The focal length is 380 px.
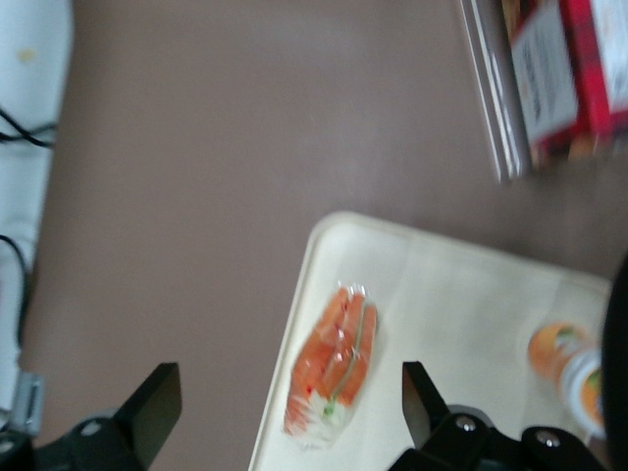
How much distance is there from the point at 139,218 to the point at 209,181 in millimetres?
86

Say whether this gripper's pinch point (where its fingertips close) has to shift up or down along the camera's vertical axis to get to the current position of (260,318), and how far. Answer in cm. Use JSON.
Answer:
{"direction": "down", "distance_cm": 2.7}

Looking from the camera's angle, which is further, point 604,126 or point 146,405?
point 604,126

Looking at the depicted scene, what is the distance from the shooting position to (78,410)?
41.0 centimetres

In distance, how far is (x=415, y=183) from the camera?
0.335 m

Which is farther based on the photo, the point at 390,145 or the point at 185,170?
the point at 185,170

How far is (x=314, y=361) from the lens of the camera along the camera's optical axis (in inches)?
13.26

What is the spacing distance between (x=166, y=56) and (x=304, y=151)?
0.573 feet

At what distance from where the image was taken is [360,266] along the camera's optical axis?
0.345m

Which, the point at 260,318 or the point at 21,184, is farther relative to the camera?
the point at 21,184

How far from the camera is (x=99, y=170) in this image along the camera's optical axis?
0.396 metres

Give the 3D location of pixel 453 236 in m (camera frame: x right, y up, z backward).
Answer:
(0.118, -0.001, -0.330)

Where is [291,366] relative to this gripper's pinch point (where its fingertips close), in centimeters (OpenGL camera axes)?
(-1.5, -7.2, -20.6)

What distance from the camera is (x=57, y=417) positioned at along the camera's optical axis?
0.416 m

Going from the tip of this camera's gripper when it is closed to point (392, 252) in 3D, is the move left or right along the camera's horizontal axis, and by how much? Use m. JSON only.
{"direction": "right", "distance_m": 0.076}

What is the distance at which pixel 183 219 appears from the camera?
379 mm

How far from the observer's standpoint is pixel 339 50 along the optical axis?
0.344m

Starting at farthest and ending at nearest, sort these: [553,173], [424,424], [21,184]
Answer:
[21,184]
[553,173]
[424,424]

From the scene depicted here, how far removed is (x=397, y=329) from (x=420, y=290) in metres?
0.040

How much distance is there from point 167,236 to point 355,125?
21.7 cm

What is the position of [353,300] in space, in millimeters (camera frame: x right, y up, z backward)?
(32, -59, -344)

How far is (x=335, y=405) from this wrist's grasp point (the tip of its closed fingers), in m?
0.206

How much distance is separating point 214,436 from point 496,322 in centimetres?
29.5

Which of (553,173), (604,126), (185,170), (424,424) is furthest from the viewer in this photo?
(185,170)

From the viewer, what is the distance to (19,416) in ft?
1.399

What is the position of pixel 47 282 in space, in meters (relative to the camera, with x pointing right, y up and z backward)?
(-0.299, -0.051, -0.413)

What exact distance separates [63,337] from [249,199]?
0.865ft
